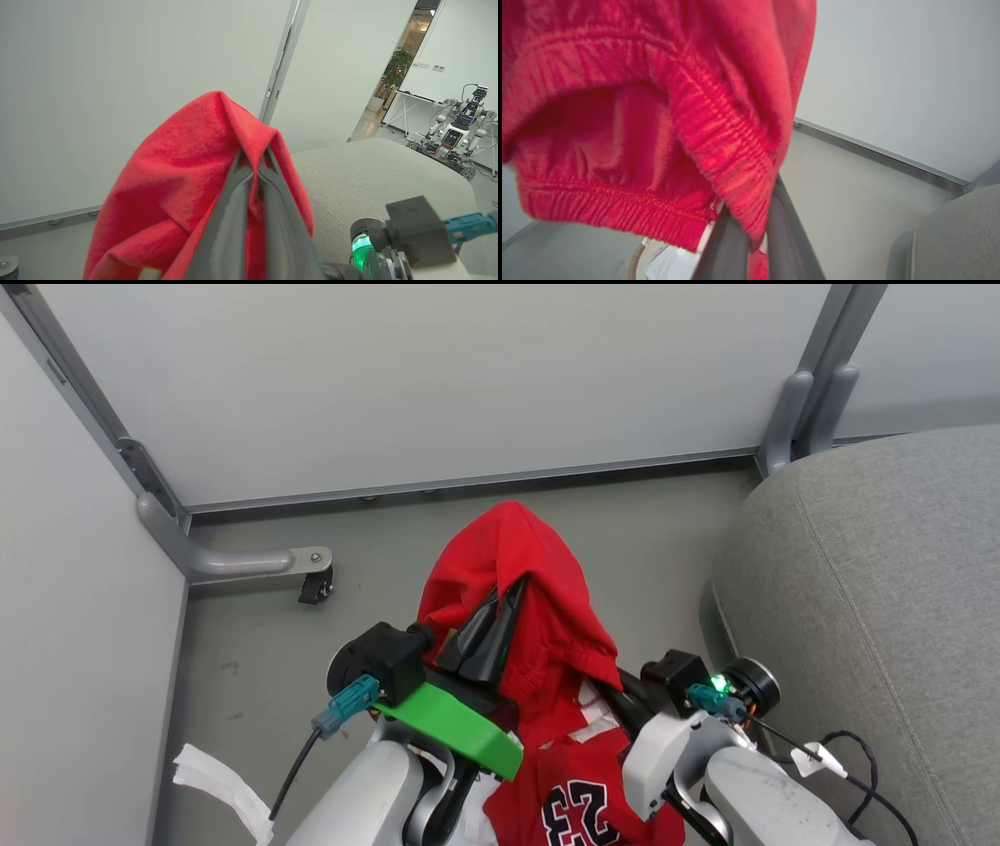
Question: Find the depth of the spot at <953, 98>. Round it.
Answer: 16 inches

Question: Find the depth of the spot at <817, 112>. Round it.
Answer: 25 inches

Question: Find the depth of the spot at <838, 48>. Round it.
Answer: 19 inches

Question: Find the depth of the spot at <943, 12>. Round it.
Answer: 14 inches

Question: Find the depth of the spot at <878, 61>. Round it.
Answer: 18 inches

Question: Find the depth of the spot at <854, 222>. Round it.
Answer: 20 inches

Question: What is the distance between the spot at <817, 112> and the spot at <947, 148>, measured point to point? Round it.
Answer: 14 inches

